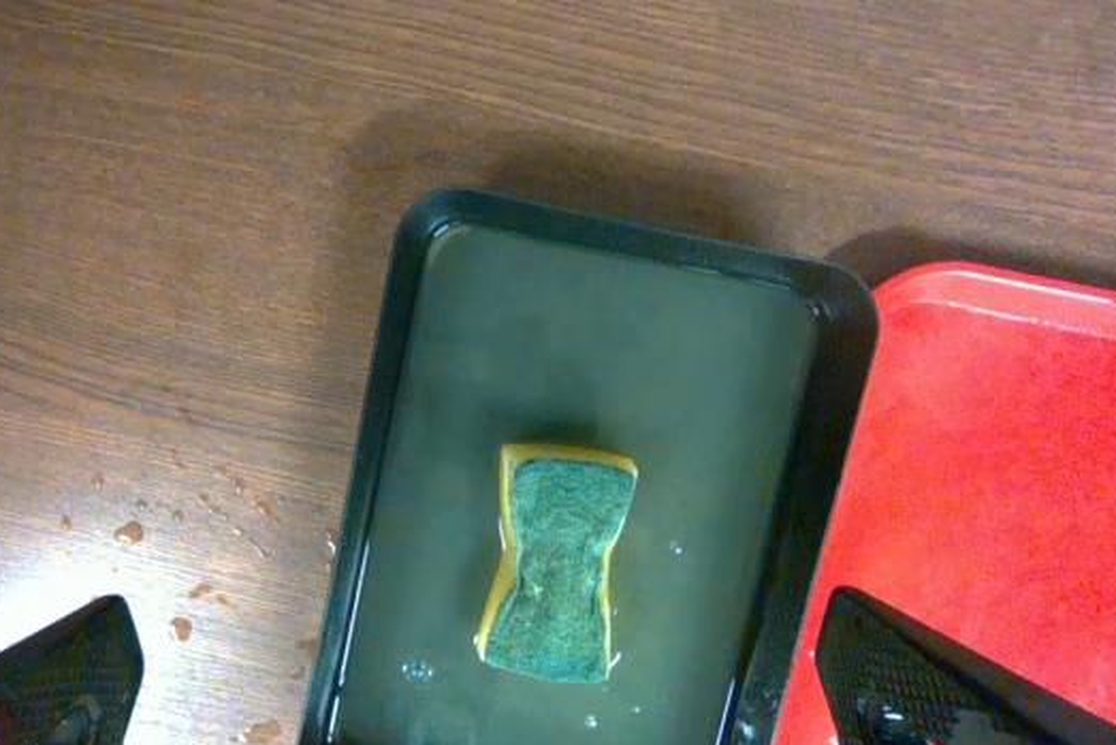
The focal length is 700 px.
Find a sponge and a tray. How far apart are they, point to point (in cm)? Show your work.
Sponge: pixel (564, 483), depth: about 28.3 cm
Tray: pixel (656, 344), depth: about 30.4 cm
Difference across the image: about 7.2 cm
Depth difference = 30.4 - 28.3 = 2.1 cm
Distance = sqrt(difference across the image^2 + depth difference^2) = sqrt(7.2^2 + 2.1^2) = 7.5 cm
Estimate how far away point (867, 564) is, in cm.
30.7
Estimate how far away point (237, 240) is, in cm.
31.4
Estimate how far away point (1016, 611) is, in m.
0.306
